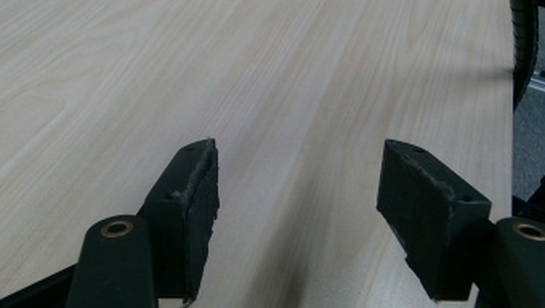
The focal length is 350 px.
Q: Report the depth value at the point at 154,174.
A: 6.5 in
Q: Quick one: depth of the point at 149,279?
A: 2.2 in
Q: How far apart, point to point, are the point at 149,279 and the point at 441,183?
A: 2.4 in
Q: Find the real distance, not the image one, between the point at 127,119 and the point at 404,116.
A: 5.9 in
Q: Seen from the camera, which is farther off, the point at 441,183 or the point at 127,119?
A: The point at 127,119
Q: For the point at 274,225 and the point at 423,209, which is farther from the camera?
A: The point at 274,225
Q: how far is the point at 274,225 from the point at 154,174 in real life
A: 2.4 in
